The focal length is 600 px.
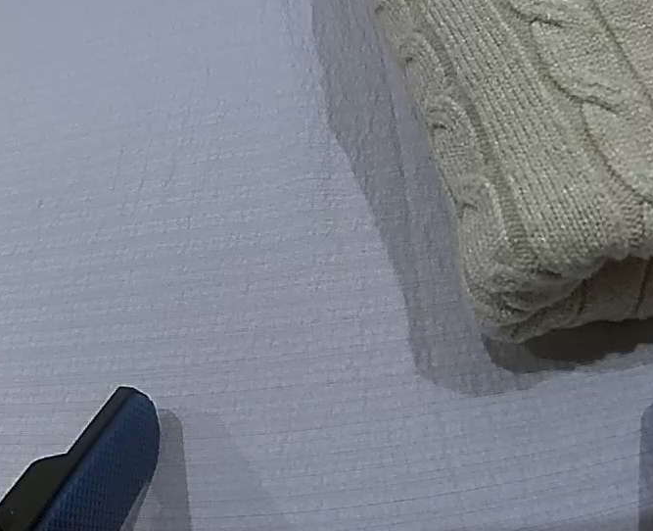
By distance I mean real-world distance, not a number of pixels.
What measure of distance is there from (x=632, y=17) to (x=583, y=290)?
0.177 feet

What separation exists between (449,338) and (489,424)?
0.021 m

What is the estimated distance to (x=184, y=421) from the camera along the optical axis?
0.405 ft

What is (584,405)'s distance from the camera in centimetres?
11.3

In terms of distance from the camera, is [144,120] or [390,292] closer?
[390,292]

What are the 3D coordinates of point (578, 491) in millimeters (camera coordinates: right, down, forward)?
(48, 45, 105)

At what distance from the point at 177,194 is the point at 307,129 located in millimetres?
39

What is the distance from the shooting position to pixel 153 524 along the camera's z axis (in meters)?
0.112

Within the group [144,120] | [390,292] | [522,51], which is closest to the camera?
[522,51]

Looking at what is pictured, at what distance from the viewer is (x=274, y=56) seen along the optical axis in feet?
0.591

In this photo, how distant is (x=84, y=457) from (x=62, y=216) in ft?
0.280

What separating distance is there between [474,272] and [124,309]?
0.276 feet

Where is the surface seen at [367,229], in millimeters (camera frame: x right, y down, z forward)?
(10, -8, 143)

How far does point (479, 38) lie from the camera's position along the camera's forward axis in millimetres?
104

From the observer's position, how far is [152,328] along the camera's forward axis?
0.136 metres

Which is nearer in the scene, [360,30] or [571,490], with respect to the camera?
[571,490]

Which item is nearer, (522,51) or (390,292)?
(522,51)

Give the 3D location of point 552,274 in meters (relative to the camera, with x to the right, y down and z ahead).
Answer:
(0.036, 0.002, 0.092)

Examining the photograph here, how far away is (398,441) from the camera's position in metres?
0.116

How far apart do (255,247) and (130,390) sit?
0.156 feet

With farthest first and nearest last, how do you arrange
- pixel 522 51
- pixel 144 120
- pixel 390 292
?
pixel 144 120 → pixel 390 292 → pixel 522 51

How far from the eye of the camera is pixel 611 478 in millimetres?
105

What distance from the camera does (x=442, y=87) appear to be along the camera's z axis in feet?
0.353
